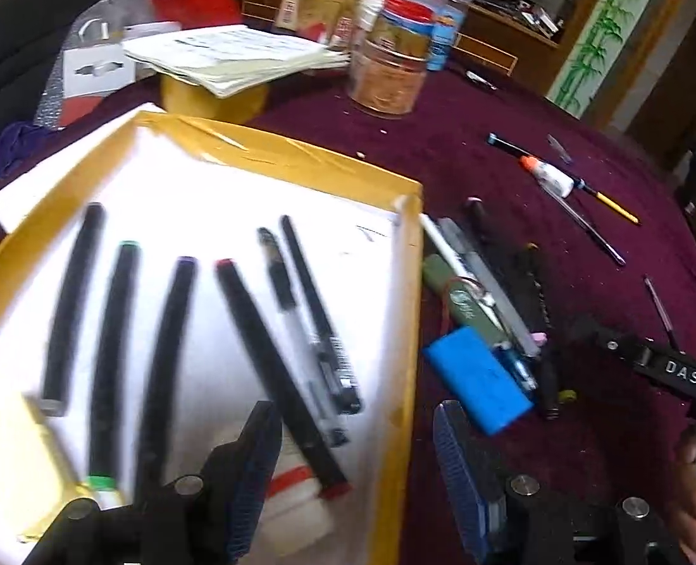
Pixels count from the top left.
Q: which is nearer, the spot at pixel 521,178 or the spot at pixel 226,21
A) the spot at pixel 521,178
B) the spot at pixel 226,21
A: A
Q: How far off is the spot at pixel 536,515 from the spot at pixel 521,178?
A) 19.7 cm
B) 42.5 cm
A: B
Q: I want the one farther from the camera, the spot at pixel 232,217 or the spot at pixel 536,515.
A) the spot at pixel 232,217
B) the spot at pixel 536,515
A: A
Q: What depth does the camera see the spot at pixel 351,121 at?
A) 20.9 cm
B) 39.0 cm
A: B
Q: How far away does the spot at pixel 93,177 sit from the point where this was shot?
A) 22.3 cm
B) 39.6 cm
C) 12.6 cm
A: A
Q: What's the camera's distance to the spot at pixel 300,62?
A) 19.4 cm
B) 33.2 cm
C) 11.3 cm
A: B
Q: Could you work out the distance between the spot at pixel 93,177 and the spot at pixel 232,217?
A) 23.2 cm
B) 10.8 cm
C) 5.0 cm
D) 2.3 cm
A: B
